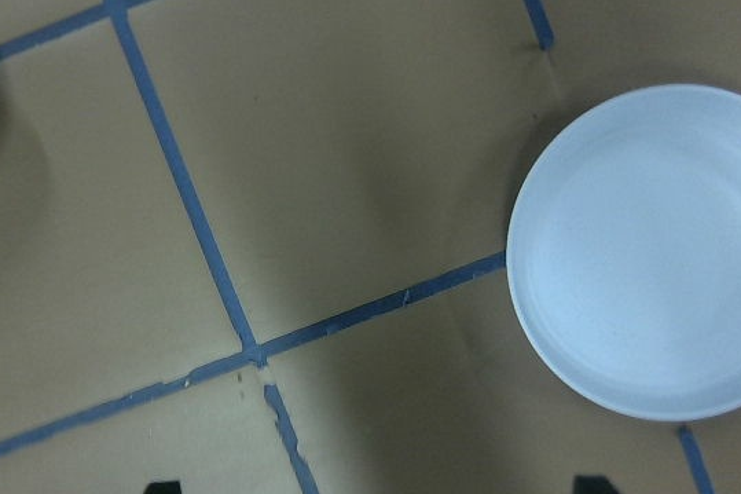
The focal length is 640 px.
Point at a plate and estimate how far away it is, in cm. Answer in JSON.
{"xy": [631, 255], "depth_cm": 40.0}
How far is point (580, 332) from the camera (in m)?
0.402
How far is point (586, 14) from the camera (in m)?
0.394
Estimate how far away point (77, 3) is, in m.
0.402
